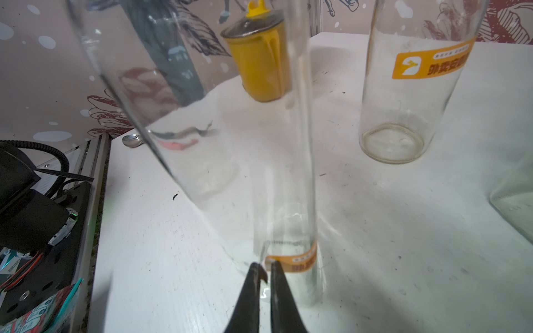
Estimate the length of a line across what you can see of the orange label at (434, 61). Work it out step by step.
Real span ≈ 2.0 cm
Endpoints: (432, 50), (437, 76)
Span in the image = sqrt((437 - 432)^2 + (76 - 50)^2) = 26 px
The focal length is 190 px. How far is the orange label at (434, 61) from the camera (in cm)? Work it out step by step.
Distance = focal length * real span / span in the image = 190 * 2.0 / 26 = 14.6 cm
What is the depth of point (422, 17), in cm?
12.9
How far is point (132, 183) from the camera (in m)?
0.33
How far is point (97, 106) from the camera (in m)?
0.48
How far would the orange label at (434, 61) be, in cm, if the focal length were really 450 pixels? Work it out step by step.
Distance = focal length * real span / span in the image = 450 * 2.0 / 26 = 34.6 cm
